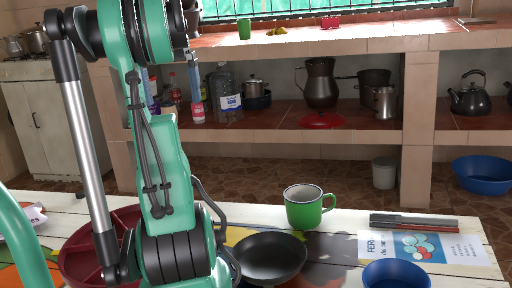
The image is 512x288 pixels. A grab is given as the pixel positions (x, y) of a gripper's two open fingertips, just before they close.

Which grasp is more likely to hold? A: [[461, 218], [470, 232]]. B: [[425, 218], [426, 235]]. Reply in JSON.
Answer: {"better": "B", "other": "misses"}

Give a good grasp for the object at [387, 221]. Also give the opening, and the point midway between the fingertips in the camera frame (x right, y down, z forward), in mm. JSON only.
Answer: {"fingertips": [[417, 215], [425, 237]], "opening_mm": 70, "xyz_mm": [290, 144, 716]}

